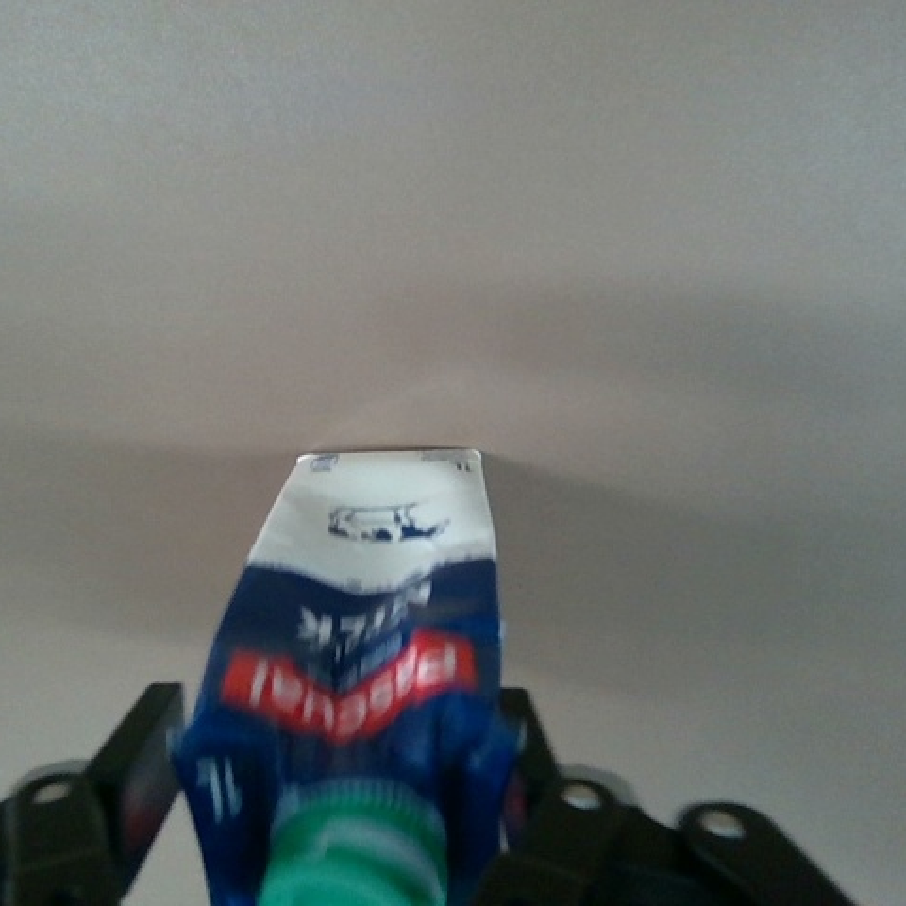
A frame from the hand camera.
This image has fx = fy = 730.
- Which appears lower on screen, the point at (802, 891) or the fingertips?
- The point at (802, 891) is lower in the 2D image.
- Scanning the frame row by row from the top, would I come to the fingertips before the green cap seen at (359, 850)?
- Yes.
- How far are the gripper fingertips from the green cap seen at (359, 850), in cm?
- Around 3.7 cm, I'd say.
